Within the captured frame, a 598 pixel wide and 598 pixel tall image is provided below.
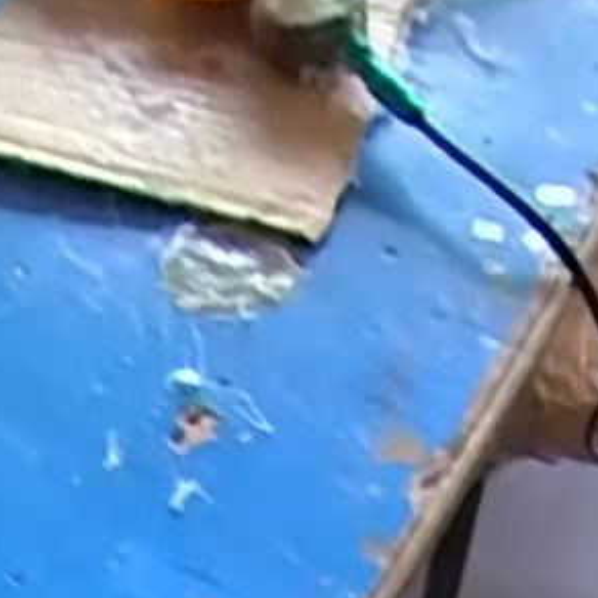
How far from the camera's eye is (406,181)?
45.3 centimetres

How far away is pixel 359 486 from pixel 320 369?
42 mm

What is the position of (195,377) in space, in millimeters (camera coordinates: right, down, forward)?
(-30, 23, 394)

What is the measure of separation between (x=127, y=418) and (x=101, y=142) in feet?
0.375

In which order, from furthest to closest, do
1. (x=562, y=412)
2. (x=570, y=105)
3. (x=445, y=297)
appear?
(x=562, y=412), (x=570, y=105), (x=445, y=297)

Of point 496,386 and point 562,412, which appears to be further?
point 562,412

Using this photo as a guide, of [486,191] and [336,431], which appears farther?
[486,191]

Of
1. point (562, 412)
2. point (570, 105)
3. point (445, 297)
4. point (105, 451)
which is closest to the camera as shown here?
point (105, 451)

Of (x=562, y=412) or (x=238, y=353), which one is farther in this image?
(x=562, y=412)

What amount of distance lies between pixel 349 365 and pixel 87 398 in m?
0.076

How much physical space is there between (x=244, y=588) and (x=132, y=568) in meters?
0.030

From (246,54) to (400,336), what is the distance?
5.22 inches

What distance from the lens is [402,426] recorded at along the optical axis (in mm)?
385

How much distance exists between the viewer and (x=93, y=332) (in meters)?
0.407

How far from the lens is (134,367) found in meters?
0.398

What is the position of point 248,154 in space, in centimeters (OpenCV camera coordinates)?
(-1.6, -4.6, 45.3)

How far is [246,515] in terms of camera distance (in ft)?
1.193

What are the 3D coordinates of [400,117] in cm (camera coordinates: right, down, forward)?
(3.3, -5.9, 46.1)

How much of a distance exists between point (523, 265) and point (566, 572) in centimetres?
74.7

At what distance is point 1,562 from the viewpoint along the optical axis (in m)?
0.351

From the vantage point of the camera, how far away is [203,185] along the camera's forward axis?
1.462ft

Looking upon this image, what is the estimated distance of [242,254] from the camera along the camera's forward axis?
430 millimetres

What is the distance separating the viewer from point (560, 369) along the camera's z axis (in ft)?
2.267
